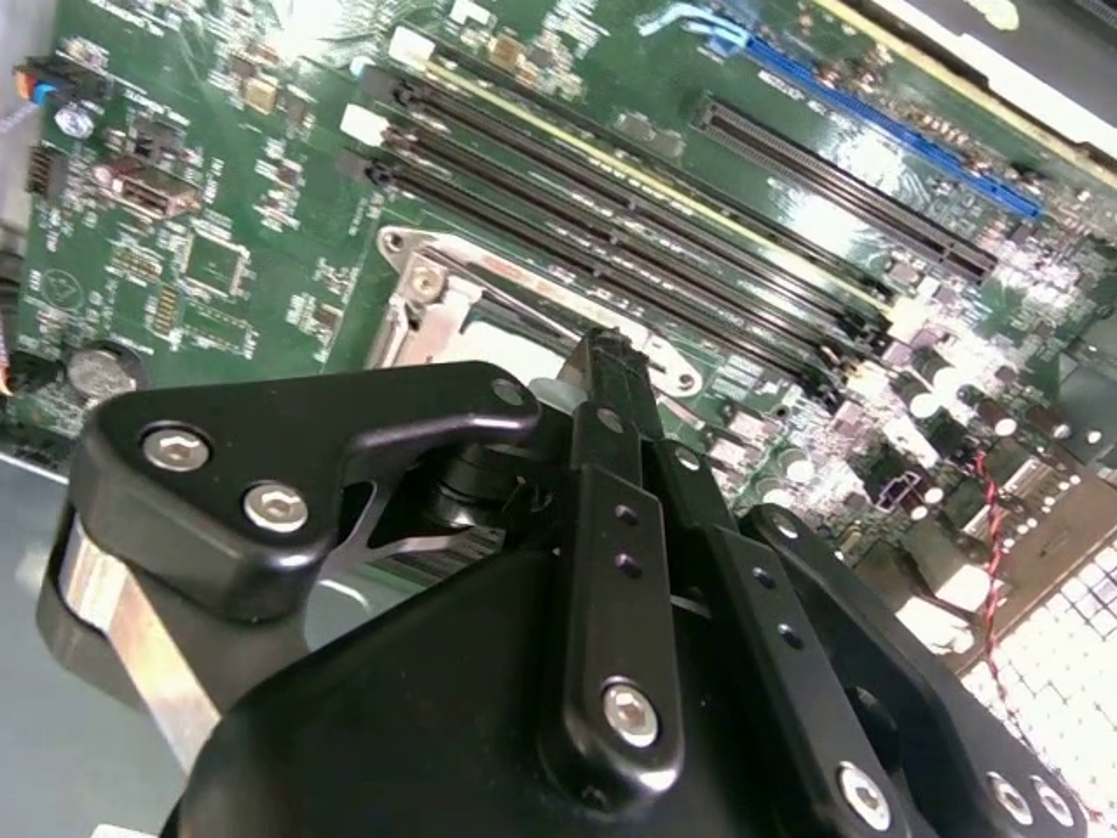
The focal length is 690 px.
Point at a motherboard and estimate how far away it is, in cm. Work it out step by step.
Pixel: (856, 262)
Opposite edges: (34, 157), (1097, 320)
Apparent size = sqrt((1097 - 34)^2 + (320 - 157)^2) = 1075 px
Real size: about 29.8 cm
Depth = focal length * real size / apparent size = 690 * 29.8 / 1075 = 19.1 cm
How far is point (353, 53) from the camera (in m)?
0.17
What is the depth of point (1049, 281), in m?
0.19
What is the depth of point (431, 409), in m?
0.10
